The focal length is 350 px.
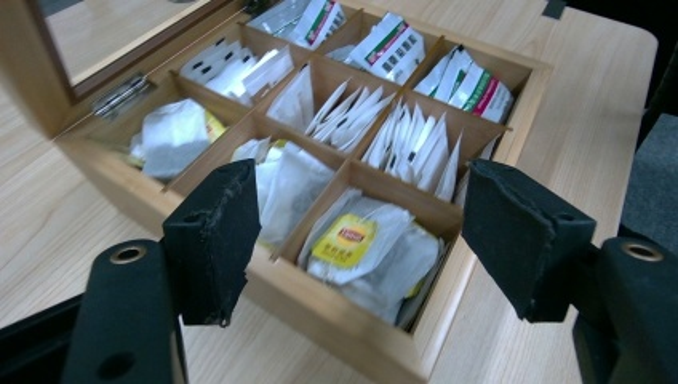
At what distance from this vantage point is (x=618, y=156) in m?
0.296

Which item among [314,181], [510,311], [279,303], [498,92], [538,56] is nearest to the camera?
[279,303]

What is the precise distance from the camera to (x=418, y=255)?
177 millimetres

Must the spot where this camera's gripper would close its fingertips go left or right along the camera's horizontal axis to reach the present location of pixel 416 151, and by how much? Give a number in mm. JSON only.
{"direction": "right", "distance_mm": 36}

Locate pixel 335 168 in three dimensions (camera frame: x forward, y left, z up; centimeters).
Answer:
(19.8, 0.2, 1.3)

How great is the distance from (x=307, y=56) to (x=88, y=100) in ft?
0.448

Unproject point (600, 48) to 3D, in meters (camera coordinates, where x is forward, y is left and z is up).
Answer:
(0.386, -0.293, 0.161)

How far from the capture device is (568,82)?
0.351 metres

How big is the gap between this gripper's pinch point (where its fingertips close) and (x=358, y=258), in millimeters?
62

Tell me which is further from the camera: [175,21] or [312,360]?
[175,21]

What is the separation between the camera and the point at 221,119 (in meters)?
0.225

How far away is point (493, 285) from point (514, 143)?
95 mm

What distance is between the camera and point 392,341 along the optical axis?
0.454ft

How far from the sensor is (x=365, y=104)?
8.57 inches

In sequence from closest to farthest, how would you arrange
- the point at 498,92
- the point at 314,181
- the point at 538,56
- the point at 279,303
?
the point at 279,303 < the point at 314,181 < the point at 498,92 < the point at 538,56

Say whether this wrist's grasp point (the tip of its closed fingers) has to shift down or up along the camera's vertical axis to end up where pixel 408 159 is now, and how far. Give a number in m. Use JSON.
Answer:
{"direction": "up", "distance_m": 0.021}

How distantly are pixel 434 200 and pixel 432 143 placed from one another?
0.160 feet

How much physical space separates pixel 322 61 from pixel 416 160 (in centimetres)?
10.2

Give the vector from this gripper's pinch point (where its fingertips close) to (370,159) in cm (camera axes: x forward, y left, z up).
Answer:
(8.0, -0.7, 2.0)

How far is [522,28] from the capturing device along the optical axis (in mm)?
405

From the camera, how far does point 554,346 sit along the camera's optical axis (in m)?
0.208

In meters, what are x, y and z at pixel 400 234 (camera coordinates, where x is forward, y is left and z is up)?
(0.181, -0.032, -0.022)

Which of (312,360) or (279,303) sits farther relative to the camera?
(312,360)

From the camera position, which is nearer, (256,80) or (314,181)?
(314,181)

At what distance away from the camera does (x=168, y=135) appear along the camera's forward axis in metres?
0.215

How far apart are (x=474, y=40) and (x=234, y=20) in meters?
0.182

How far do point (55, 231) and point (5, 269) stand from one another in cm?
3.4
